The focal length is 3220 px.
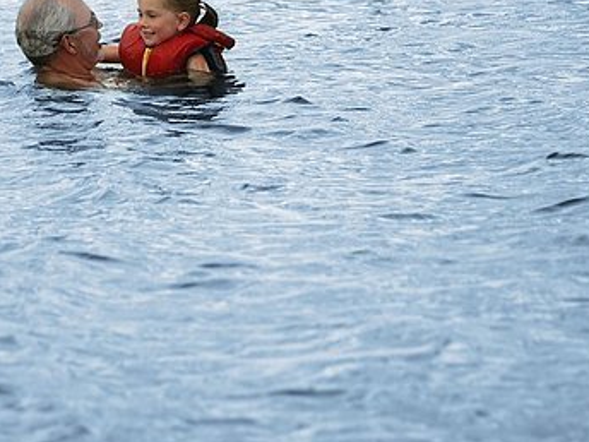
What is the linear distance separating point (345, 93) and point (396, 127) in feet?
5.79

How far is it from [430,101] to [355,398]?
8370 millimetres

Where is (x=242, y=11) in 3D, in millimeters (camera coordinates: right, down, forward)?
(-407, -1636, 25163)

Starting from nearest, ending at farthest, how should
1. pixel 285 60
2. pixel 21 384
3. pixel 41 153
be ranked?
1. pixel 21 384
2. pixel 41 153
3. pixel 285 60

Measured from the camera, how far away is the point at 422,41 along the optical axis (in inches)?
876

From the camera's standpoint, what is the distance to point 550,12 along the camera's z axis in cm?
2377

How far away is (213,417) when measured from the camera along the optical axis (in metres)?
10.5

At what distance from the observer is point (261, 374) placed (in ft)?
36.8

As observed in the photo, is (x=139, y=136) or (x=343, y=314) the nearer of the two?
(x=343, y=314)

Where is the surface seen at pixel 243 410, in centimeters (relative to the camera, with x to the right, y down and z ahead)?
(-17, 62, 1062)

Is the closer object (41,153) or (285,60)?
(41,153)

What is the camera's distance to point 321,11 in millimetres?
24713

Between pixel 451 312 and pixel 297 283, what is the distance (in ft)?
3.25

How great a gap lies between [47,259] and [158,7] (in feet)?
19.9

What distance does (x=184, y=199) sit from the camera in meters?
15.6

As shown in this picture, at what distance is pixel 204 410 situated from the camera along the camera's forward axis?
419 inches

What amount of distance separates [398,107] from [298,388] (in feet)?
26.3

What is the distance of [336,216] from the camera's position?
48.7 ft

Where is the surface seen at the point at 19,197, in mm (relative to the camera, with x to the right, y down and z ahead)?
(-1342, -113, 15773)

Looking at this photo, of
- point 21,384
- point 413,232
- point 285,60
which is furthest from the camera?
point 285,60

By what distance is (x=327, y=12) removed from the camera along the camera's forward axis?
24.5 meters

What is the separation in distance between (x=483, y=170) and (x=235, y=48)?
21.3 ft

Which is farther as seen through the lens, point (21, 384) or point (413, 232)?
point (413, 232)
